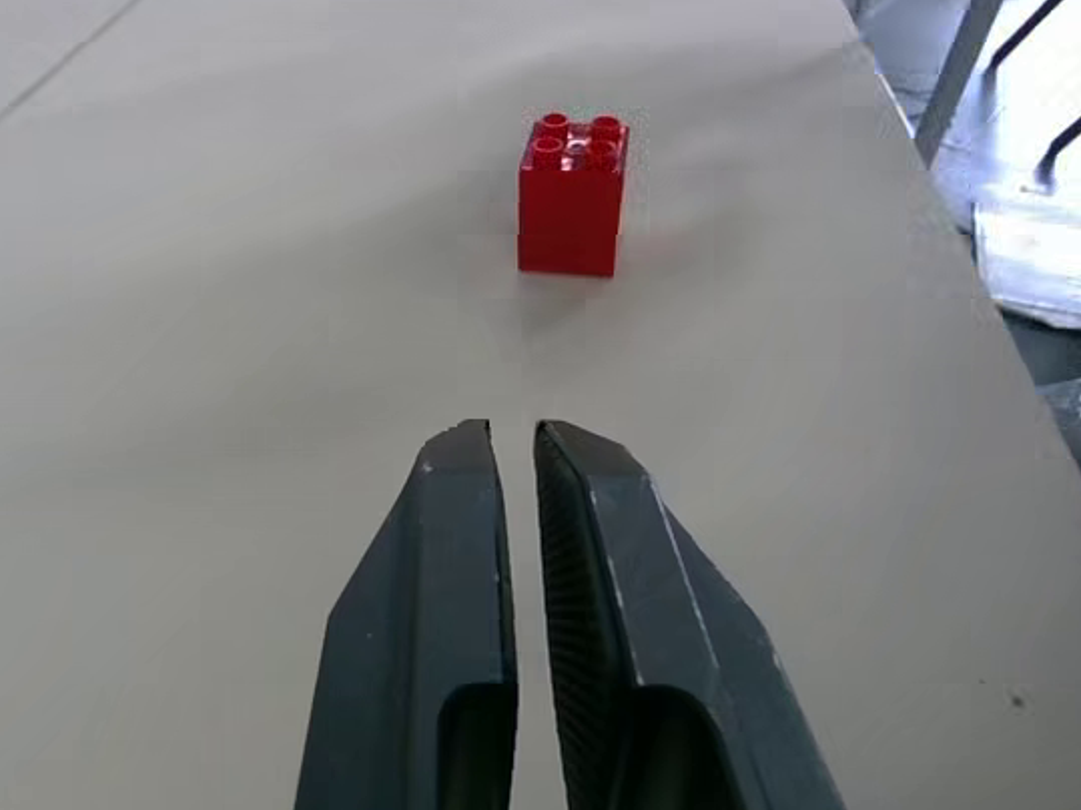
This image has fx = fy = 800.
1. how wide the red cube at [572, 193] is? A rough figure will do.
3 cm
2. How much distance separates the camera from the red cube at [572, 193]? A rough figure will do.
24 cm
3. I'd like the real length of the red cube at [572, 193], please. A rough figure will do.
5 cm
